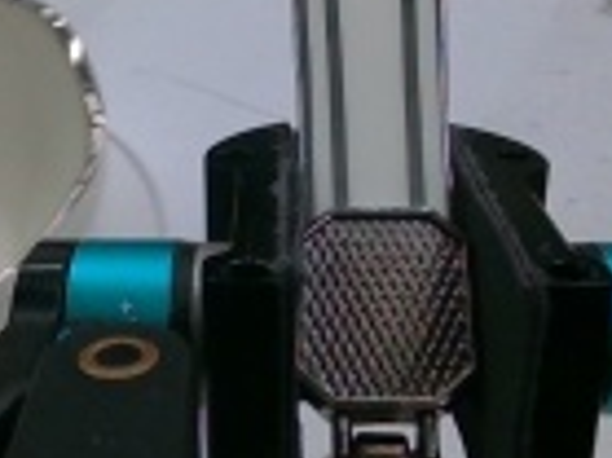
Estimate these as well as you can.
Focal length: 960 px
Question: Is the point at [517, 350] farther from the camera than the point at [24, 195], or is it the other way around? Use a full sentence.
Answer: Of the two, the point at [517, 350] and the point at [24, 195], the farther is the point at [24, 195].

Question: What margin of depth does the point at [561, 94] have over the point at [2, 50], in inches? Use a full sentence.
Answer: The difference in camera distance, the point at [561, 94] minus the point at [2, 50], is 5.1 in.

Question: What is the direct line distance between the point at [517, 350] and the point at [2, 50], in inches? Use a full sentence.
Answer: Measured in 3D, the distance from the point at [517, 350] to the point at [2, 50] is 10.4 in.

